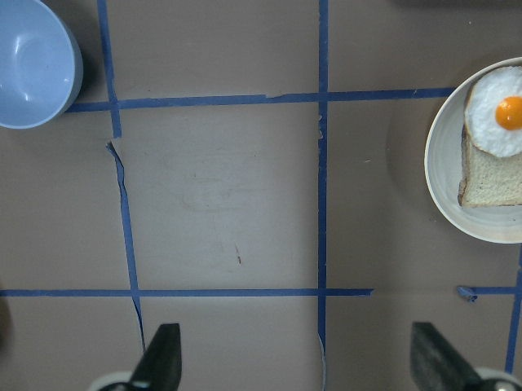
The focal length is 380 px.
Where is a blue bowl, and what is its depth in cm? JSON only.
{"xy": [33, 61], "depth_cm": 43.4}
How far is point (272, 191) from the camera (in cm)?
45.6
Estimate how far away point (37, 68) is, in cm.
43.5
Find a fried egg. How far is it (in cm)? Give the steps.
Location: (497, 118)
Endpoints: (493, 70), (493, 154)
Span in the image = 154 − 70 = 84 px
Real span ≈ 8.7 cm
Distance = focal length × real span ÷ span in the image = 380 × 8.7 ÷ 84 = 39.4 cm
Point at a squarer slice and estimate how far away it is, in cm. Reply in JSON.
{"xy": [493, 178], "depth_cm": 41.9}
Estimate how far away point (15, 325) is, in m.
0.521
